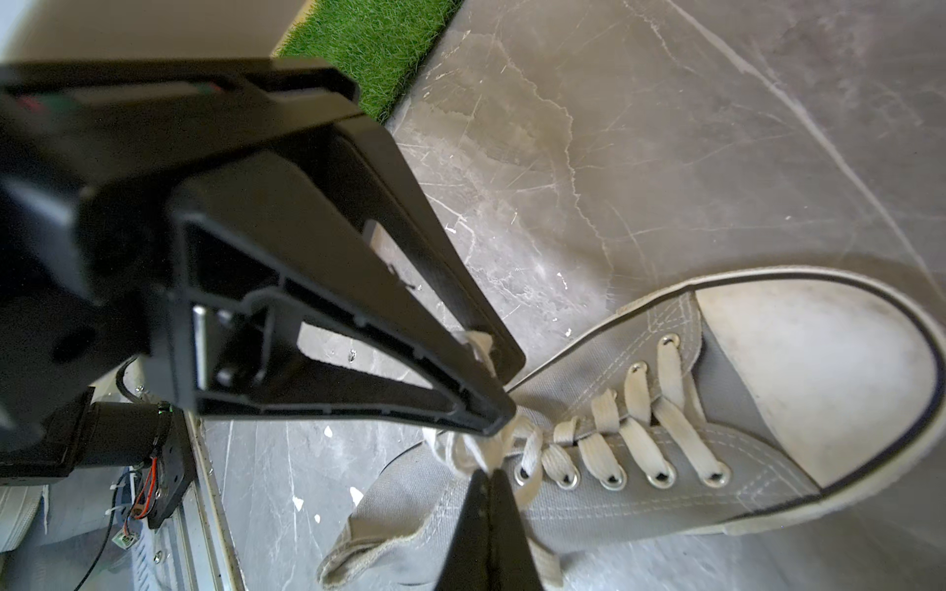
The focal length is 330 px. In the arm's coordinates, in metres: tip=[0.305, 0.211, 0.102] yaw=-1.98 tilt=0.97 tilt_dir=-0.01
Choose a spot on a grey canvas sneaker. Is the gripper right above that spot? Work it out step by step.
Grey canvas sneaker: at (747, 401)
Where the gripper would land: (536, 477)
Offset right in the picture ≈ 0.073 m
Offset up in the picture ≈ 0.024 m
Picture right, in the arm's axes = (cos(yaw), sin(yaw)) = (cos(-1.98), sin(-1.98)) = (-0.398, -0.917)
Picture up, in the arm's axes = (-sin(yaw), cos(yaw)) = (0.917, -0.398)
Move = offset right × picture right + offset up × picture up = 0.073 × (-0.398, -0.917) + 0.024 × (0.917, -0.398) = (-0.007, -0.076) m
Goal = tip + move = (0.305, 0.211) + (-0.007, -0.076) = (0.298, 0.135) m
Length of the move = √((-0.007)² + (-0.076)²) = 0.076 m
Lined up (within 0.02 m)? 0.076 ≥ 0.02, so no
